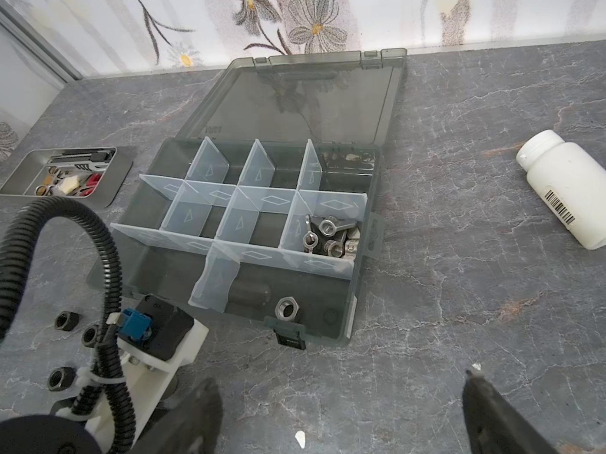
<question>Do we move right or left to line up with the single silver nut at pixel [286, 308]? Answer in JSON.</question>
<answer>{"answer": "left"}</answer>
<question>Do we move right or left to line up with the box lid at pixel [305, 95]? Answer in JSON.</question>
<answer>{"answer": "left"}</answer>
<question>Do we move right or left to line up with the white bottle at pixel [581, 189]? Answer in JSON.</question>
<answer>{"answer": "right"}</answer>
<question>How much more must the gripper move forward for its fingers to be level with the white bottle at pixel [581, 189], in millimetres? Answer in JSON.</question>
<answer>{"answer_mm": 180}</answer>
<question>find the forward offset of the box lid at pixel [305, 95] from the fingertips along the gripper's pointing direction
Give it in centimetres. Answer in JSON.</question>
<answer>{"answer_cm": 42.2}</answer>
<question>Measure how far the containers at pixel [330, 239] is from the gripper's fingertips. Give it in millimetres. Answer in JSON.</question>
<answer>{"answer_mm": 228}</answer>
